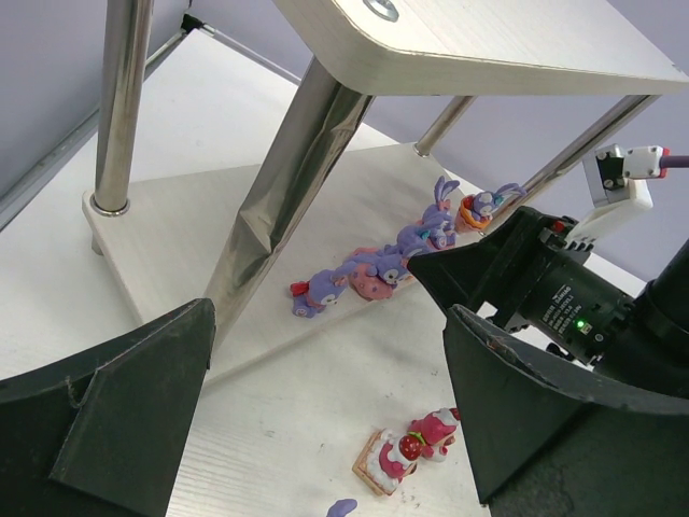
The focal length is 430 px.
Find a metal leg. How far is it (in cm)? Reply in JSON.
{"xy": [326, 112], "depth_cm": 14.1}
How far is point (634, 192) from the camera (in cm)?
27.3
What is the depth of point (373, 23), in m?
0.114
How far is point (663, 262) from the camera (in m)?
0.922
